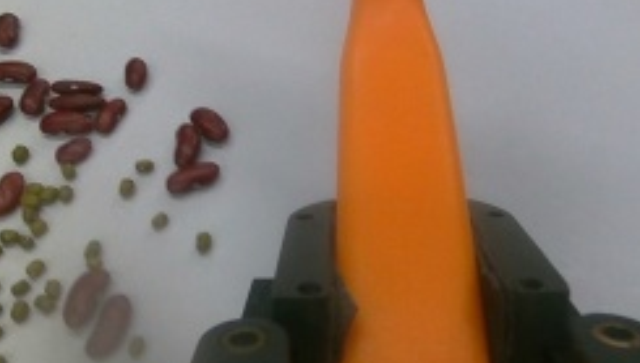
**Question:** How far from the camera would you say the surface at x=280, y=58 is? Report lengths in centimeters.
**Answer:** 21.2 centimeters

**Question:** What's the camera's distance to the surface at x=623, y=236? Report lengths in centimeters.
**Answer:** 17.1 centimeters

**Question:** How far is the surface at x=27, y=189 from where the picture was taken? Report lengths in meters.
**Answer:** 0.173 meters

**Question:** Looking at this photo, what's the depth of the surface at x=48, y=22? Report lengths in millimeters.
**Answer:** 220 millimeters

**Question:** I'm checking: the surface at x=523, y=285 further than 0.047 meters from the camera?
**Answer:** yes

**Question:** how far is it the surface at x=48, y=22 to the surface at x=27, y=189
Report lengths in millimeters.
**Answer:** 79 millimeters

